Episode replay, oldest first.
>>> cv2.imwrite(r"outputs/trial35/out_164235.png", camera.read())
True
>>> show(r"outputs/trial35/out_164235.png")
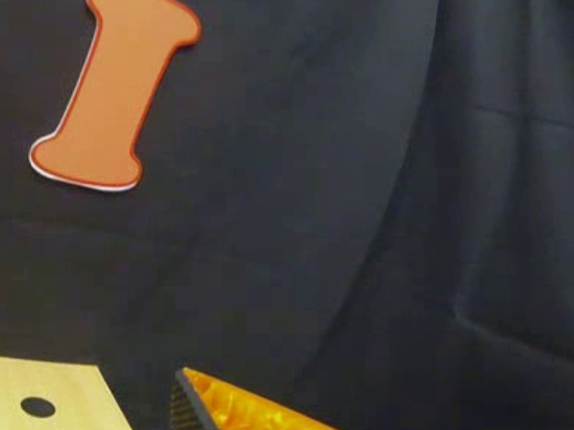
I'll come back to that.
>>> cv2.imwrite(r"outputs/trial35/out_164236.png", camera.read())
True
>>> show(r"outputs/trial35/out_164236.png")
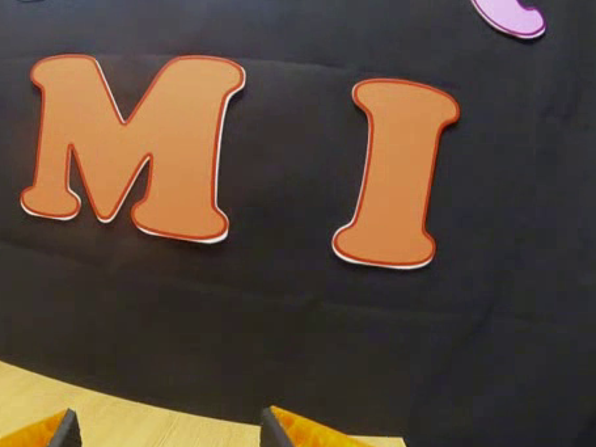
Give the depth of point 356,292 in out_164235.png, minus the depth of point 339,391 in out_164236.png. 0.29 metres
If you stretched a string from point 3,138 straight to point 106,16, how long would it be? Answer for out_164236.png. 0.30 metres
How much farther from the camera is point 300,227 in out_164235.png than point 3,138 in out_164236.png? 0.23 metres
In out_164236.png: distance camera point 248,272 0.61 metres
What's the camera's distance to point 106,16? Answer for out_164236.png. 0.55 metres
